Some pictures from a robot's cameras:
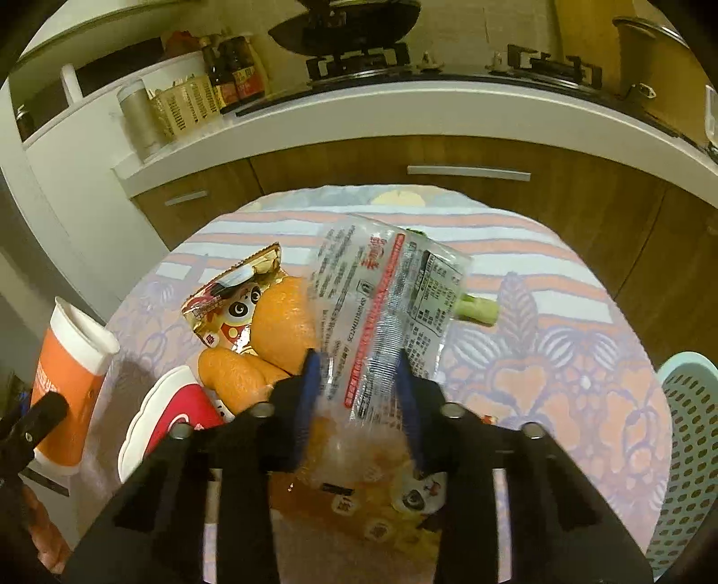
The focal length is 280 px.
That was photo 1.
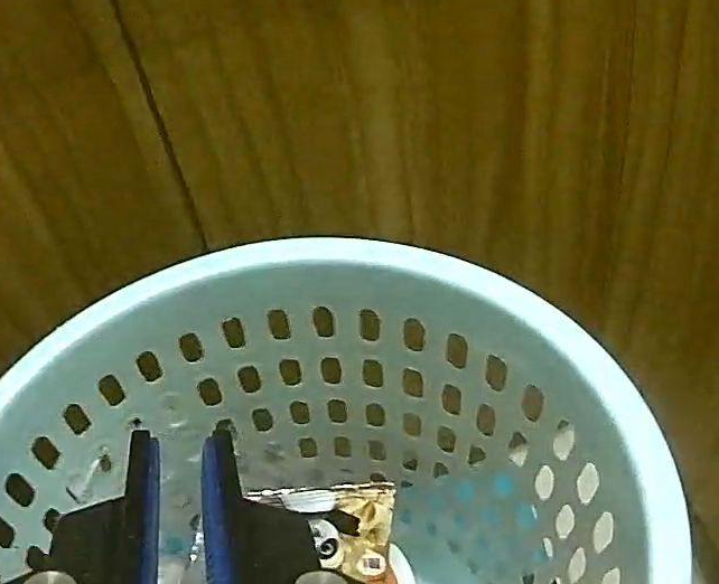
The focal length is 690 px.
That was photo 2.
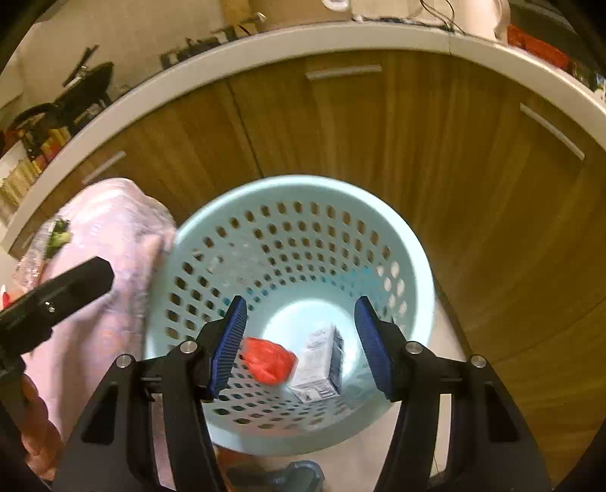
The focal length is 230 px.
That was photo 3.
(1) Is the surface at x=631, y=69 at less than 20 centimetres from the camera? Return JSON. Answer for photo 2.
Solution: {"value": false}
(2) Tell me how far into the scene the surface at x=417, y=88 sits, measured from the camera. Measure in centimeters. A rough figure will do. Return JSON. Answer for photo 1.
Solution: {"value_cm": 22}
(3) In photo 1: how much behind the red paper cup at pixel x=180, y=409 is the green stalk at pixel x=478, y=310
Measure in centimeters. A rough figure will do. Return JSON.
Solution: {"value_cm": 5}
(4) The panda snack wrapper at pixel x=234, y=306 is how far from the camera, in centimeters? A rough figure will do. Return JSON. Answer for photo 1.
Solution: {"value_cm": 18}
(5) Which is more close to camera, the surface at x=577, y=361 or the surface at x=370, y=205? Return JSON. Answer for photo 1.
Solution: {"value": "surface at x=577, y=361"}
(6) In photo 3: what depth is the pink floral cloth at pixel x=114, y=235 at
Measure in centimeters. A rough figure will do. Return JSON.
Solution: {"value_cm": 19}
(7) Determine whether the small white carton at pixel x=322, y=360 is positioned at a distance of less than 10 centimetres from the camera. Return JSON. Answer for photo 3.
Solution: {"value": false}
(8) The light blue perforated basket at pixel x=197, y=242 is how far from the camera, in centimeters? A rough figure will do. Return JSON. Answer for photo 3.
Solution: {"value_cm": 26}
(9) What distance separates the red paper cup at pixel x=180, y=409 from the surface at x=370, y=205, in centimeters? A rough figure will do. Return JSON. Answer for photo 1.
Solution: {"value_cm": 24}
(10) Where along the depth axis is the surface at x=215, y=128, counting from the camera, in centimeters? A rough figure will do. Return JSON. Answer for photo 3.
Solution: {"value_cm": 36}
